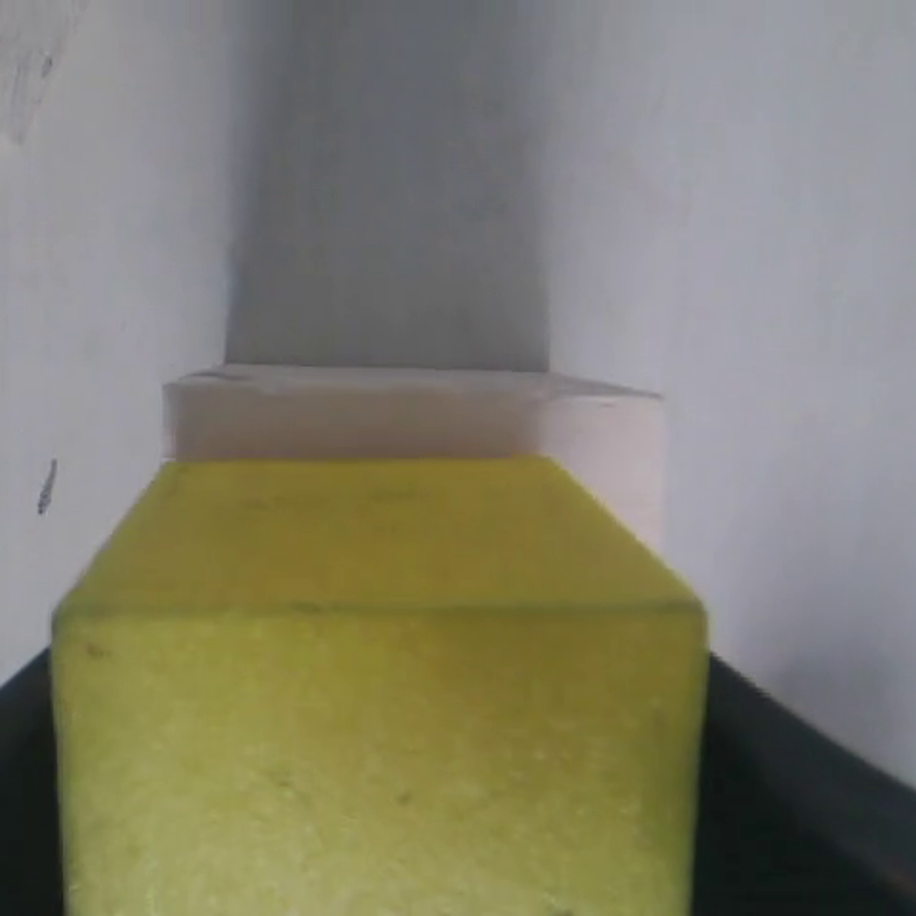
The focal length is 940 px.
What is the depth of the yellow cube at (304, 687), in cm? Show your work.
True span ≈ 5.6 cm
Opposite edges: (56, 687), (703, 687)
Apparent span = 703 - 56 = 647 px
Depth = focal length * true span / apparent span = 940 * 5.6 / 647 = 8.1 cm
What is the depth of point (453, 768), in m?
0.082
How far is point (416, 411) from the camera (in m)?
0.147
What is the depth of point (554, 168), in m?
0.226
